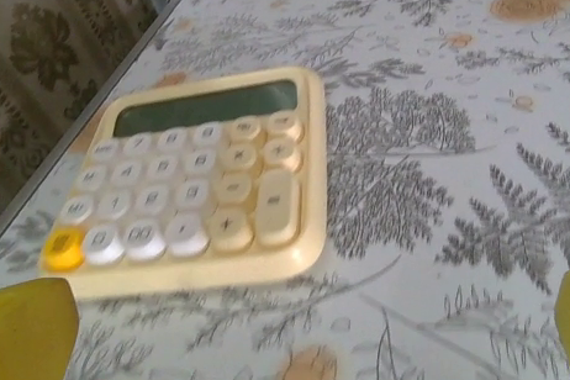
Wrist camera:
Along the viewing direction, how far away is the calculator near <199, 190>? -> 8.1 inches, roughly.
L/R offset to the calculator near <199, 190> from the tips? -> Should be 1.9 inches to the left.
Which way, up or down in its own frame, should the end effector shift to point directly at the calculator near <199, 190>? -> Shift down.
